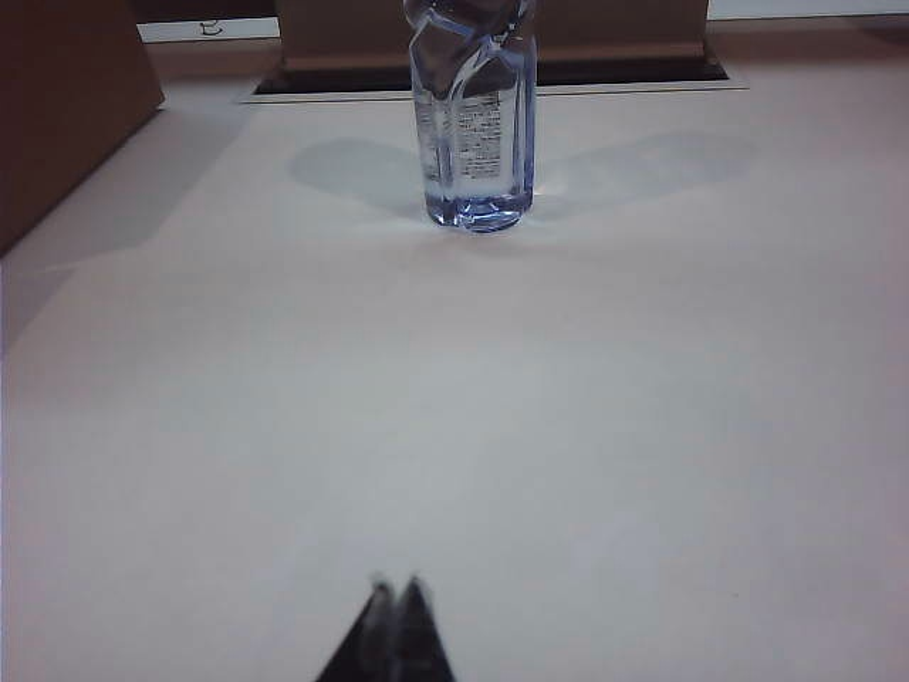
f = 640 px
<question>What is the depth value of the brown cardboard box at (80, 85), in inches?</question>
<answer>16.5</answer>
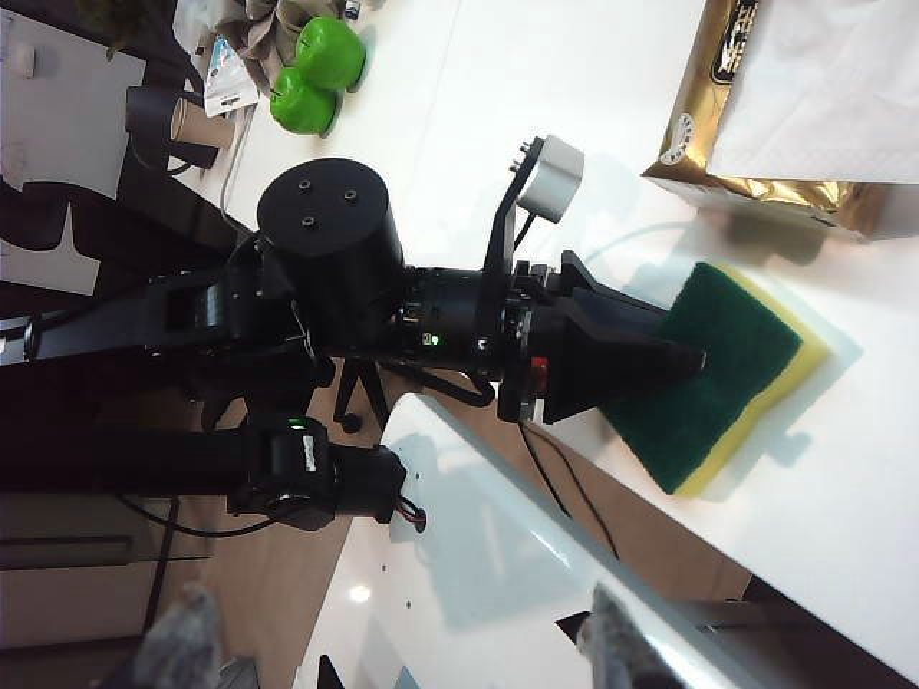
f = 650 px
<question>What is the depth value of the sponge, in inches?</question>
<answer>12.9</answer>
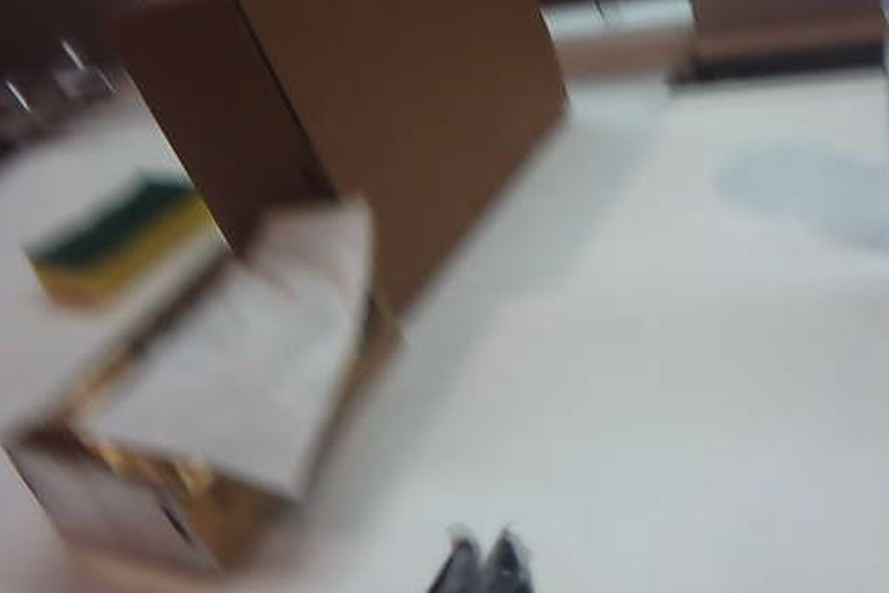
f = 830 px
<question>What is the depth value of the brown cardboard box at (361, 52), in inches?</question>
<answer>15.9</answer>
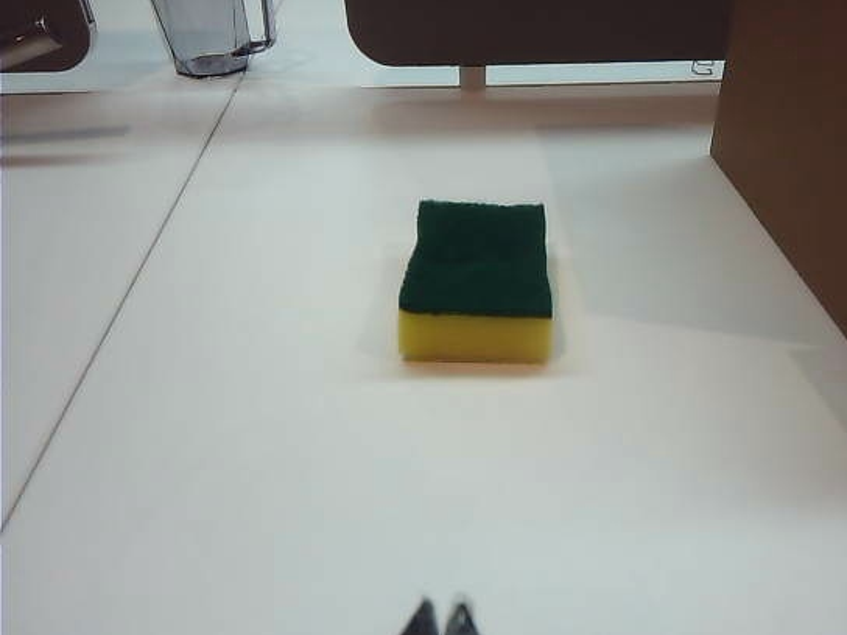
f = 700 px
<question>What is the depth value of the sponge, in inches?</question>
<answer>12.5</answer>
